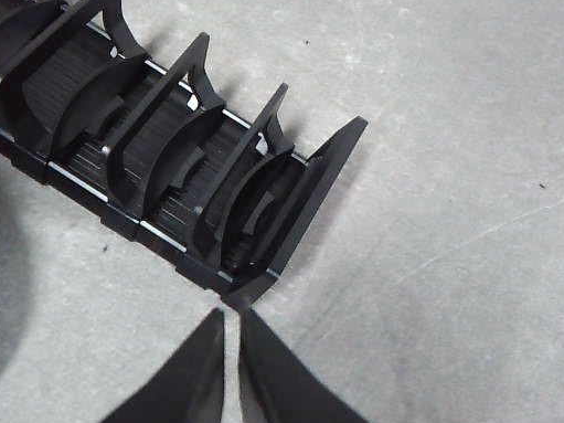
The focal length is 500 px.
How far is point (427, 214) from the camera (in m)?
0.373
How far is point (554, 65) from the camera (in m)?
0.471
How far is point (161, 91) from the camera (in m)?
0.274
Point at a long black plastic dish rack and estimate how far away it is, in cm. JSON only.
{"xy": [12, 63], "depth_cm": 25.5}
